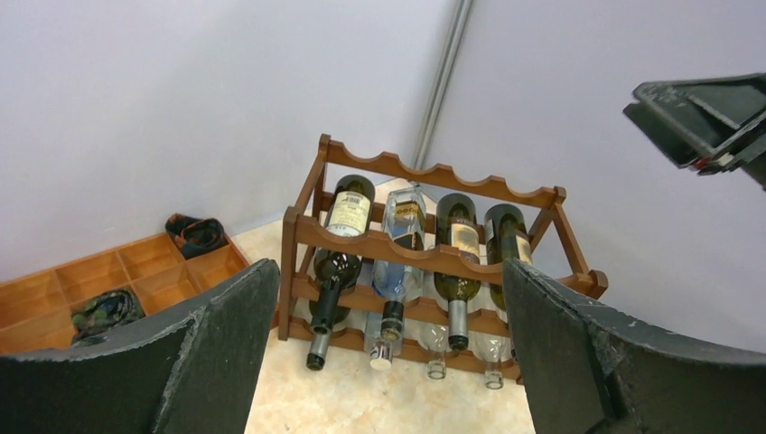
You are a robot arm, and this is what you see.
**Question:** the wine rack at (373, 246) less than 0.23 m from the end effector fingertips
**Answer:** no

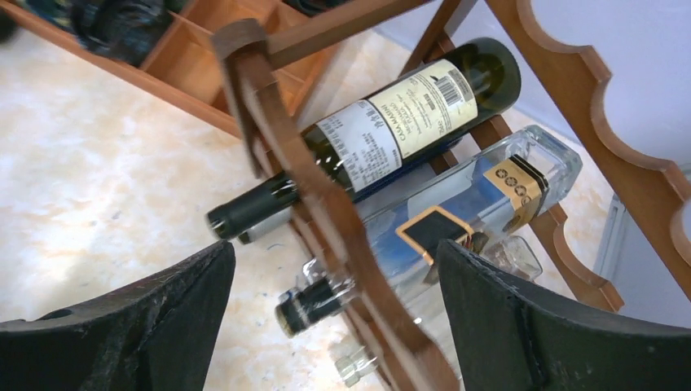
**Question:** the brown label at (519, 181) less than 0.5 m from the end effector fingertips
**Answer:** yes

